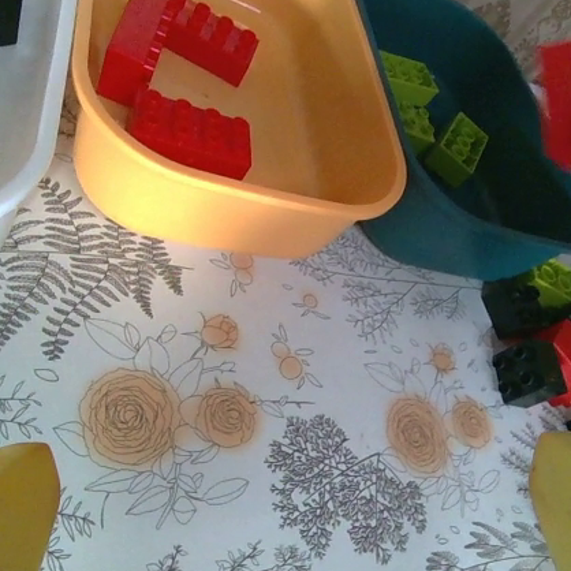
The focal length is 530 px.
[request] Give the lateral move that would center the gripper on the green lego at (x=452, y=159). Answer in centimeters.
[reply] Right: 12.0 cm
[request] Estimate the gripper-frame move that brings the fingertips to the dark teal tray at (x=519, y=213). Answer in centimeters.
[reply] Right: 17.3 cm, then down: 6.3 cm, then forward: 30.4 cm
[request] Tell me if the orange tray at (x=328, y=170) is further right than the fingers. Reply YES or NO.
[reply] YES
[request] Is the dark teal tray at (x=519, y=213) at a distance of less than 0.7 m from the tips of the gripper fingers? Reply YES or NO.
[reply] YES
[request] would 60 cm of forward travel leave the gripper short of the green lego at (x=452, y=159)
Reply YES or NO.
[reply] NO
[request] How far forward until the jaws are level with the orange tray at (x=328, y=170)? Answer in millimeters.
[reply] Roughly 246 mm
